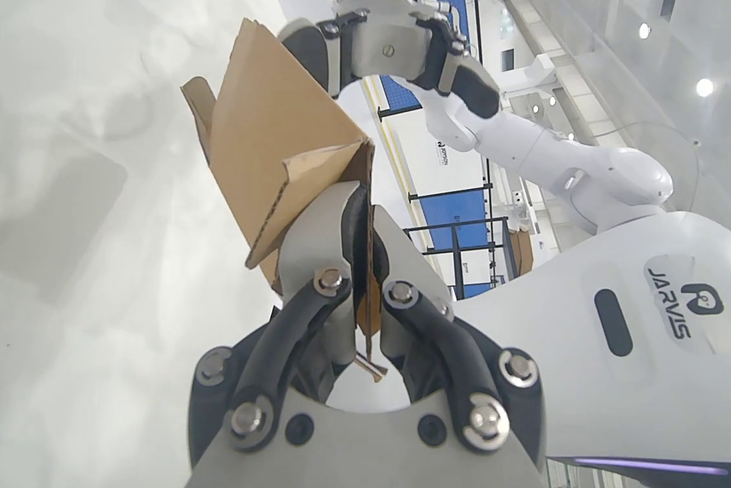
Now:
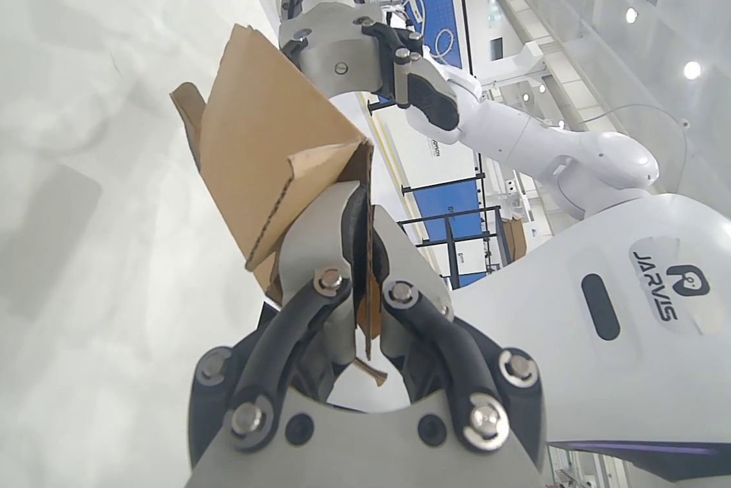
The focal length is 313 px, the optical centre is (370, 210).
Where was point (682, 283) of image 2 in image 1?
[696, 301]
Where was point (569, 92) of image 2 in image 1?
[580, 105]
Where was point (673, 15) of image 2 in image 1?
[687, 32]
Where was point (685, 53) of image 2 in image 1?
[698, 70]
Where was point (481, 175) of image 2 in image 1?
[488, 185]
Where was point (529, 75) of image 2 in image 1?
[540, 87]
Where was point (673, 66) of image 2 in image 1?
[685, 83]
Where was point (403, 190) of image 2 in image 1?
[409, 198]
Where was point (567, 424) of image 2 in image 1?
[575, 439]
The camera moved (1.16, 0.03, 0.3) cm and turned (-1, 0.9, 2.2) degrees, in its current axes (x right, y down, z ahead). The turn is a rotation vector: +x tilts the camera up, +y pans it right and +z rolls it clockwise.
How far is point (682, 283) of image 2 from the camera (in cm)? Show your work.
In image 1: (696, 301)
Lens distortion: too large to triangulate
Depth by eye ≈ 26.8 cm
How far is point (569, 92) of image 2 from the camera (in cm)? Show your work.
In image 1: (580, 105)
Lens distortion: small
Corrected for the turn = (580, 105) rotated by (1, -0.9, -2.2) degrees = (570, 92)
Shift in x = 570 − 569 = 1 px, too small to triangulate
Depth by eye ≈ 482.7 cm
